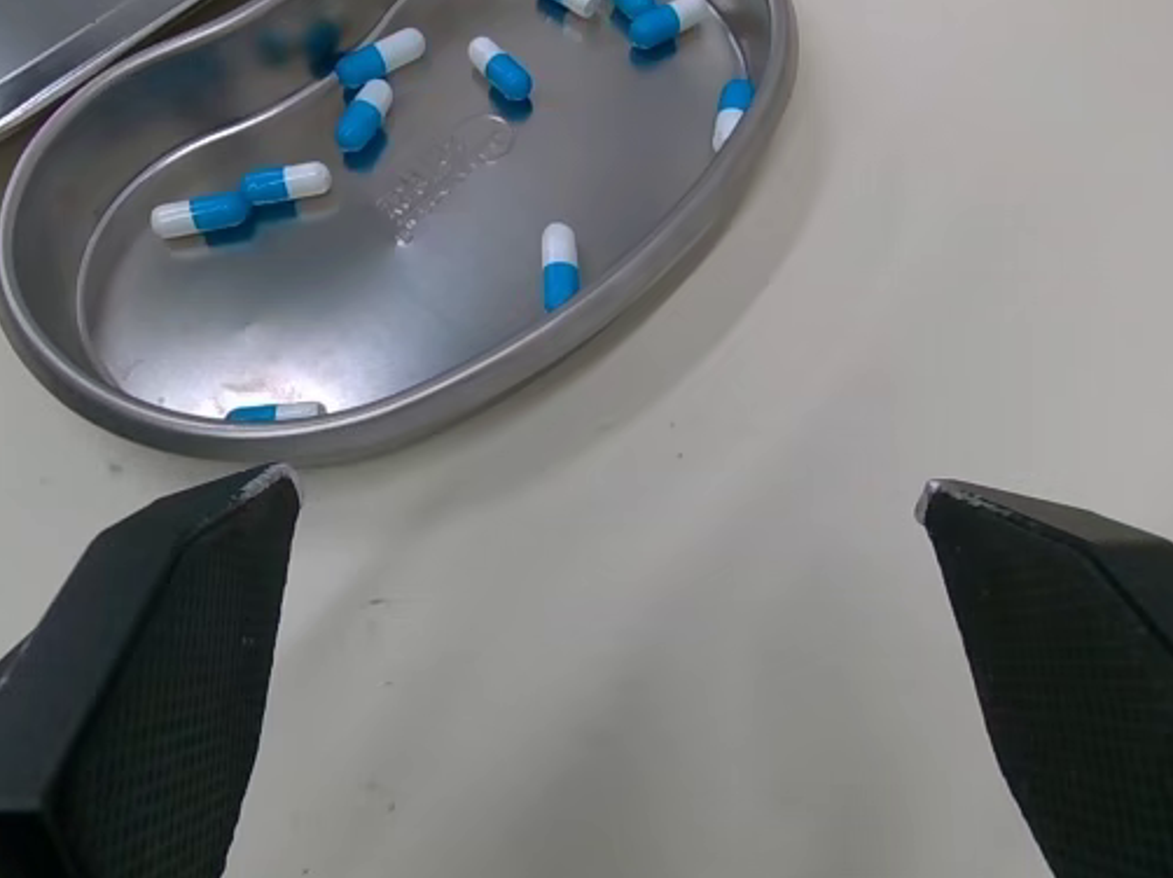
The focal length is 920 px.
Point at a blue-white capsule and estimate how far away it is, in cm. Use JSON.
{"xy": [396, 50], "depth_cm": 21.6}
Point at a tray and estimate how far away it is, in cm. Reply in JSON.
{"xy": [382, 304], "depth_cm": 19.4}
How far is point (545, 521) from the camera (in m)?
0.17
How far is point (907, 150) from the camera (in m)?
0.21
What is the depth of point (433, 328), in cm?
18.8
